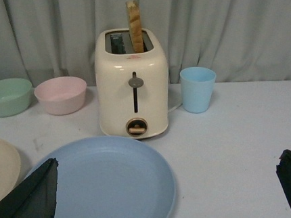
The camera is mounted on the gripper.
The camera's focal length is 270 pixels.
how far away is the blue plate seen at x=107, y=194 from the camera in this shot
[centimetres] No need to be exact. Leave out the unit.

41

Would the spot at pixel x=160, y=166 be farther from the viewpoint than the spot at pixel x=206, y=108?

nope

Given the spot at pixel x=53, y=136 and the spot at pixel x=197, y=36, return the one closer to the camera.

spot at pixel x=53, y=136

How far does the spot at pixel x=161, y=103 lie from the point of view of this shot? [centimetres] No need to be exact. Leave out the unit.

48

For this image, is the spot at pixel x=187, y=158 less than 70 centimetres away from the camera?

yep

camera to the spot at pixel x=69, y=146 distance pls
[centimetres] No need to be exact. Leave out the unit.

47

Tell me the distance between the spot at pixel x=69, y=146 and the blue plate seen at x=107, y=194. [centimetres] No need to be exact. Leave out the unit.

12

